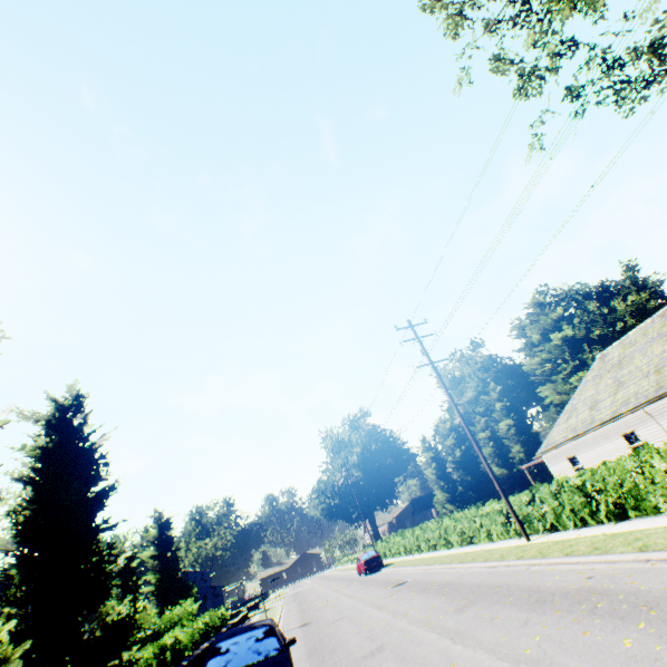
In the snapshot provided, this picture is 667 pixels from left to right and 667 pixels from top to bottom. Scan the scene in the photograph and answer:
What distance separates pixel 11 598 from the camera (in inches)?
404

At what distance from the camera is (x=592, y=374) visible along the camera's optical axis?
25497 mm

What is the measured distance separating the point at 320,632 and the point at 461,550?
34.6 feet

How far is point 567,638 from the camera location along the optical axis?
564cm

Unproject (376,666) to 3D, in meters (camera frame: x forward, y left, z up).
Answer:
(7.89, -0.97, -7.46)

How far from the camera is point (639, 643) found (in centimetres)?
472

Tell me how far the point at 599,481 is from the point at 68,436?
18.0 meters

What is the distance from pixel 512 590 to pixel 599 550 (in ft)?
8.32

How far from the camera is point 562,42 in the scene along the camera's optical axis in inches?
541

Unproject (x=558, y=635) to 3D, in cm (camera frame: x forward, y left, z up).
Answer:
(587, -376, -505)

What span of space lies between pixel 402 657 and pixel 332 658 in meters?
3.28

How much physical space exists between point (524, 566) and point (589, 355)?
44.1 meters

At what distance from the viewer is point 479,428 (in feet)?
176

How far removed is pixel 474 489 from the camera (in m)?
48.3

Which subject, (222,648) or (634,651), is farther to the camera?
(222,648)

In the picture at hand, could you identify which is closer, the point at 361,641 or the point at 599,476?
the point at 361,641

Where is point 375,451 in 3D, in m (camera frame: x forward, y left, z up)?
(66.93, -7.97, -22.33)

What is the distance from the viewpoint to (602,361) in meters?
25.1

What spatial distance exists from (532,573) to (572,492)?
14.0 feet

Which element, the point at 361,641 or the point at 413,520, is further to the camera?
the point at 413,520

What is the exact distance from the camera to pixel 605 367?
961 inches

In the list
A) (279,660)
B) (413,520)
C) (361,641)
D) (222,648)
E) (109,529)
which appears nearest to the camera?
(279,660)

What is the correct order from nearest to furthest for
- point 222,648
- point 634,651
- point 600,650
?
point 634,651 < point 600,650 < point 222,648
